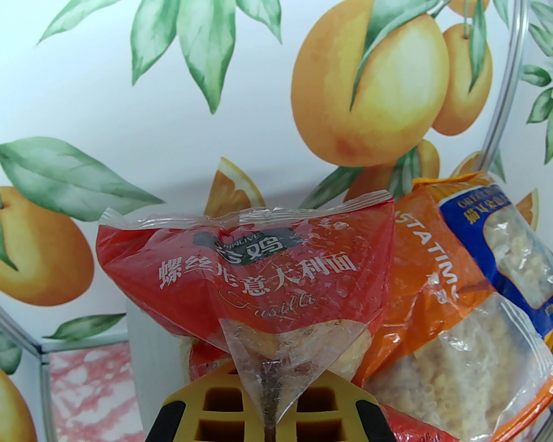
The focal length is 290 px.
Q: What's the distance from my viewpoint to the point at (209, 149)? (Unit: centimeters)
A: Approximately 36.0 centimeters.
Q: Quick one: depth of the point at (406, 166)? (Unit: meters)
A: Approximately 0.510 meters.
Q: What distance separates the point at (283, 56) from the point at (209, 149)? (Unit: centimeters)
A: Approximately 15.0 centimeters.
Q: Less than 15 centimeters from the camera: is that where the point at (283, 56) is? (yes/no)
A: No.
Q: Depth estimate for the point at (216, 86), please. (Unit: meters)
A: Approximately 0.306 meters.
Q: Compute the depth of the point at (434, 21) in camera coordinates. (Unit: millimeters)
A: Approximately 307 millimeters.
